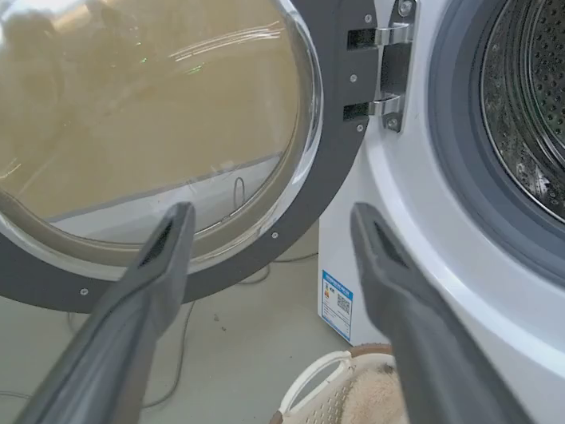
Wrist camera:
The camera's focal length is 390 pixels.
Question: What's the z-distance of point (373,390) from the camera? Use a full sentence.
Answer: From where the picture was taken, point (373,390) is about 49.2 cm away.

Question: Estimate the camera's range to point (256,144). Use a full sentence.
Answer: Seen from the camera, point (256,144) lies at a depth of 38.0 cm.

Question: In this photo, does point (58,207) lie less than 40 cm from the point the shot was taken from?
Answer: yes

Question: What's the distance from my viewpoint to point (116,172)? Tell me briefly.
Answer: Measured from the camera, point (116,172) is 34.1 cm away.

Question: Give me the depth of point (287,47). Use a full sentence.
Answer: As far as I can tell, point (287,47) is 34.6 cm from the camera.

